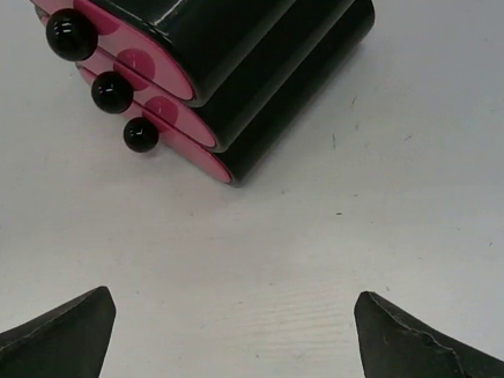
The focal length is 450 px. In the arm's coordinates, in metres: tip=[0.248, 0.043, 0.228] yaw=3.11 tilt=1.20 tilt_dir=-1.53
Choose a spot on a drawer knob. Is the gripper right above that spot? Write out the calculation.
Drawer knob: pixel (71, 31)
Spot straight below the gripper: (290, 357)
Gap right in the image ~ -0.115 m
Gap up in the image ~ 0.177 m
Image right, in the arm's axes = (cos(yaw), sin(yaw)) = (cos(3.11), sin(3.11)) = (-1.000, 0.032)
Image up, in the arm's axes = (-sin(yaw), cos(yaw)) = (-0.032, -1.000)
Move = gap right * image right + gap up * image up = -0.115 * (-1.000, 0.032) + 0.177 * (-0.032, -1.000) = (0.109, -0.181) m
New position = tip + move = (0.248, 0.043) + (0.109, -0.181) = (0.357, -0.138) m
Distance to move = sqrt(0.109**2 + (-0.181)**2) = 0.211 m
Lined up (within 0.02 m)? 0.211 >= 0.02, so no
